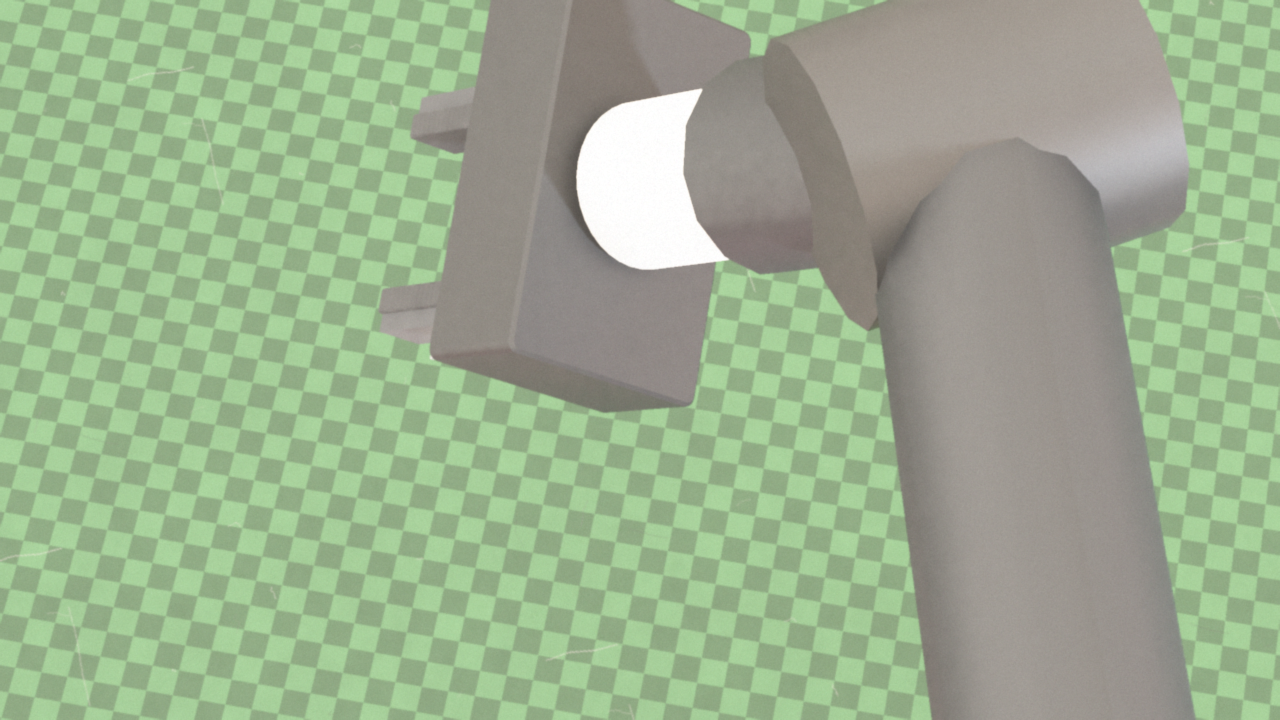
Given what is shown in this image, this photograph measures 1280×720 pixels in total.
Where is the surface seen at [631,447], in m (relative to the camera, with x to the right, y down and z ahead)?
(-0.005, 0.052, 2.082)

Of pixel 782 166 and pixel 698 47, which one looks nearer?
pixel 782 166

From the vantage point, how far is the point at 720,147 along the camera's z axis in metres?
0.803

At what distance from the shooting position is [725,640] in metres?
2.030

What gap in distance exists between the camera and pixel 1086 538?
27.08 inches

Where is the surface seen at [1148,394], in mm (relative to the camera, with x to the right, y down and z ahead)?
(306, 21, 2099)

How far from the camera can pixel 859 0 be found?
2.217 m

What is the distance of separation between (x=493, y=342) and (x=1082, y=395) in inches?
7.35

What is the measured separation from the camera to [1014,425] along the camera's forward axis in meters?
0.702

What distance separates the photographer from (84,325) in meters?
2.116

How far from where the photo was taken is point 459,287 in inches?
34.02

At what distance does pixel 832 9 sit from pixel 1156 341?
302 millimetres

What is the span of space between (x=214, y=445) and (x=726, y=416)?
0.307 m

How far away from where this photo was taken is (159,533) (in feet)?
6.751

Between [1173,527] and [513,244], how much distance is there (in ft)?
4.152

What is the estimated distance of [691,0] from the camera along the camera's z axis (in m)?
2.217

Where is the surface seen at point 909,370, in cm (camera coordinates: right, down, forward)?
(5.6, 0.2, 72.6)

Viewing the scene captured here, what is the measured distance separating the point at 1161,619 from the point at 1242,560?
4.556ft

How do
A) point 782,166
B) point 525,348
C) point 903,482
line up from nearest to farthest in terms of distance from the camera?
point 903,482 → point 782,166 → point 525,348

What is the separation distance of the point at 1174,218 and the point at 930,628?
0.420ft

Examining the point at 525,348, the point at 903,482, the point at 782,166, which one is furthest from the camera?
the point at 525,348

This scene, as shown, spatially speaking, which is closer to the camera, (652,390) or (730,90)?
(730,90)
